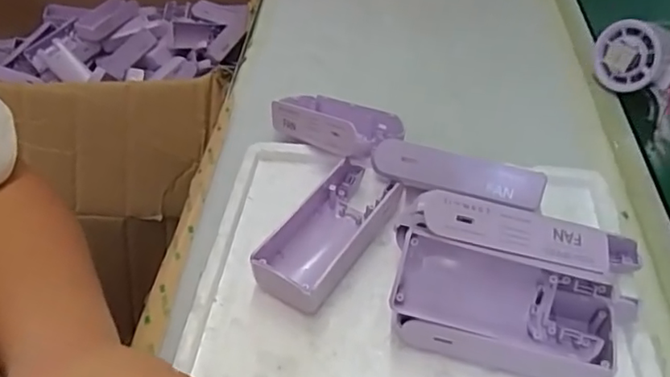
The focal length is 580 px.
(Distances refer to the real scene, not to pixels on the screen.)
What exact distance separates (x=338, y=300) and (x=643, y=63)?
33.7cm

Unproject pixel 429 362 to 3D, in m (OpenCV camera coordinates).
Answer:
(0.051, 0.094, 0.312)

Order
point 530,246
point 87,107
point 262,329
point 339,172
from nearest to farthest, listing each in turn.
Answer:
point 530,246 < point 262,329 < point 339,172 < point 87,107

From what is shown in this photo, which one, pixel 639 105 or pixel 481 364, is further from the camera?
pixel 639 105

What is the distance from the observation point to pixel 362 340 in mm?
322

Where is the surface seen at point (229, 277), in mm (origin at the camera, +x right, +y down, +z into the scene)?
(-65, 55, 355)

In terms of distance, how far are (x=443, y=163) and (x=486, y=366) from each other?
124mm

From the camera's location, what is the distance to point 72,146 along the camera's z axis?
53.6 cm

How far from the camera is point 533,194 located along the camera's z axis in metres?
0.351

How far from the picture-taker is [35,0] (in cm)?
97.9

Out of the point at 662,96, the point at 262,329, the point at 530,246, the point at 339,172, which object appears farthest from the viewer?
the point at 662,96

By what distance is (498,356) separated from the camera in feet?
0.976

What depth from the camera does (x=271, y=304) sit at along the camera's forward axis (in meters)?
0.337

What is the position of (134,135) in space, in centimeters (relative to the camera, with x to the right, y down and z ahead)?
(-19.1, -5.0, 54.8)

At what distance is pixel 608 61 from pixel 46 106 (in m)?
0.496

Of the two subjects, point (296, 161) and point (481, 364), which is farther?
point (296, 161)

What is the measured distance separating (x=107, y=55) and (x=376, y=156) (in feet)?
2.321

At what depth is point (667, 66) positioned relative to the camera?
18.75 inches

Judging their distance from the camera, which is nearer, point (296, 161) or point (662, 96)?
point (296, 161)

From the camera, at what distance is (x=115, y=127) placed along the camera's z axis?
54.2 cm

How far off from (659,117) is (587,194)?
0.487 feet

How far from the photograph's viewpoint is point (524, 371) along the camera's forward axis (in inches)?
11.80
